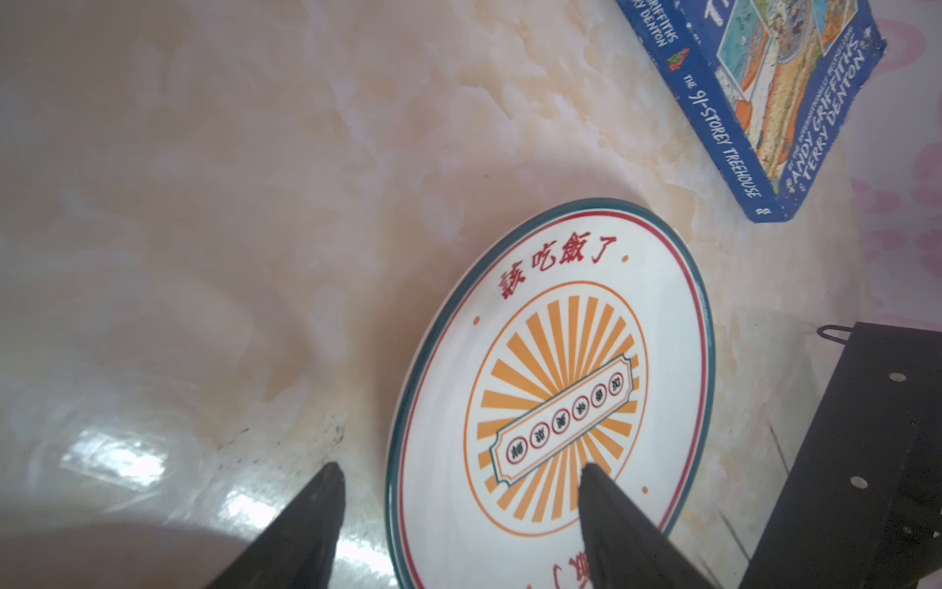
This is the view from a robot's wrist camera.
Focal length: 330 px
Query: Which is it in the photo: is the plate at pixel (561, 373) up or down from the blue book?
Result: down
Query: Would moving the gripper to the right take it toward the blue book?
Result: yes
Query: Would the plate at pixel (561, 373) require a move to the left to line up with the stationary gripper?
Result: yes
